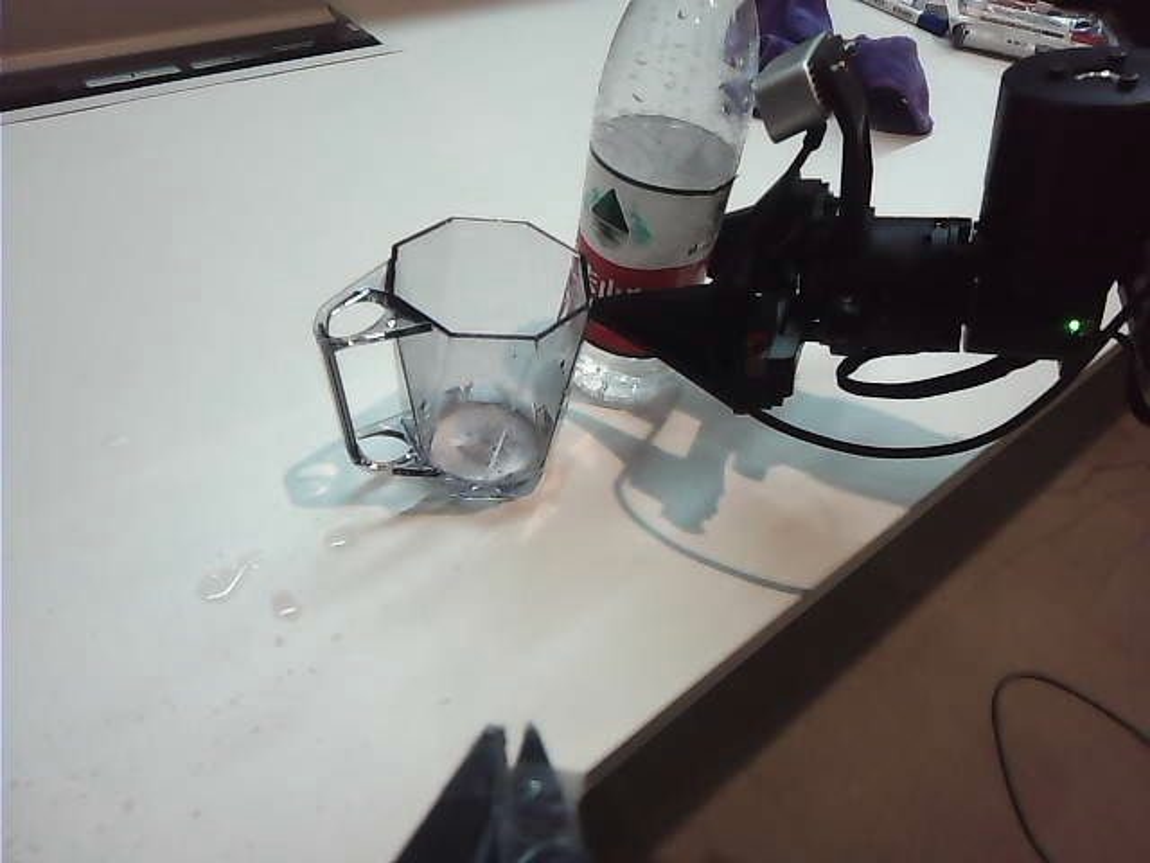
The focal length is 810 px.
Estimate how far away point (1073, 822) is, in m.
0.983
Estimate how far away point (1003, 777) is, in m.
1.010
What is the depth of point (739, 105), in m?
0.321
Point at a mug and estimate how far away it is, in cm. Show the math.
Pixel: (480, 297)
Endpoints: (410, 475), (476, 219)
Apparent size = √((476 - 410)² + (475 - 219)²) = 264 px
Physical size ≈ 11.3 cm
Distance = focal length · physical size / apparent size = 810 · 11.3 / 264 = 34.7 cm
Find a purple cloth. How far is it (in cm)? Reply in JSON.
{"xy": [888, 67], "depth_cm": 66.5}
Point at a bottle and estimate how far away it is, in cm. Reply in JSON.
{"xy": [672, 108], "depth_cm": 31.0}
